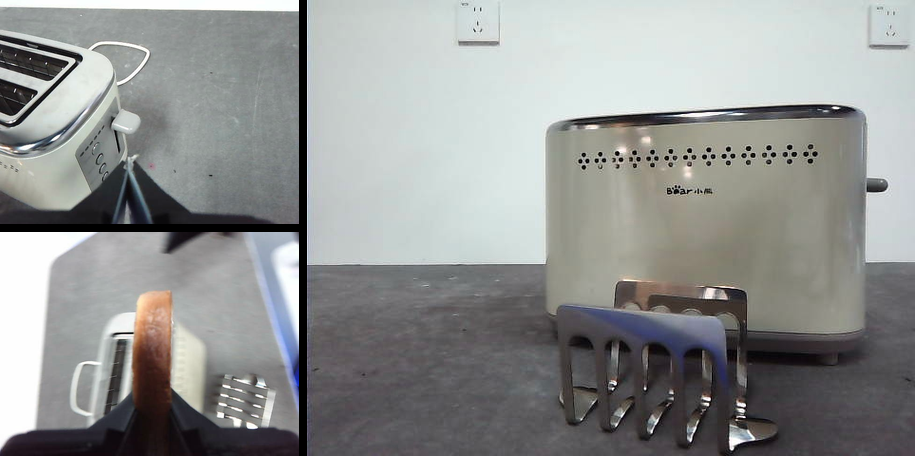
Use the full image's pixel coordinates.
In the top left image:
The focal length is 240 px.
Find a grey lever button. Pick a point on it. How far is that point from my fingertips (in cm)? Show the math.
Where the fingertips would meet: at (132, 165), depth ≈ 13.4 cm
Grey lever button: at (125, 122), depth ≈ 27.6 cm
Forward = object depth - fingertip depth = 27.6 - 13.4 = 14.2 cm
Right of the fingertips ≈ -0.8 cm
Down from the fingertips ≈ -2.2 cm
Total distance = sqrt(forward^2 + right^2 + down^2) = sqrt(14.2^2 + (-0.8)^2 + (-2.2)^2) = 14.4 cm
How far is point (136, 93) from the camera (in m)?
0.495
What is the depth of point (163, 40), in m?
0.613
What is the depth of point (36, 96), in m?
0.237
